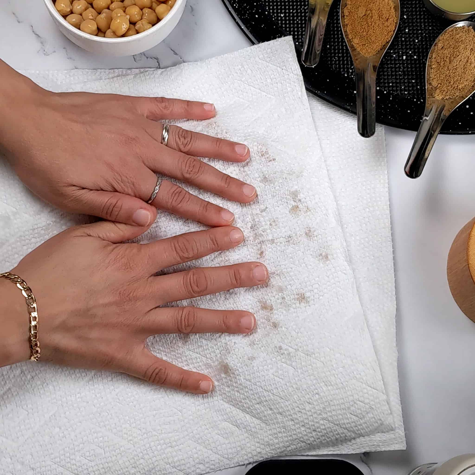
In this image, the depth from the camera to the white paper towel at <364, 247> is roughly 58 centimeters.
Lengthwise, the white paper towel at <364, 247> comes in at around 25 centimeters.
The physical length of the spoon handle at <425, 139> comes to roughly 6 centimeters.
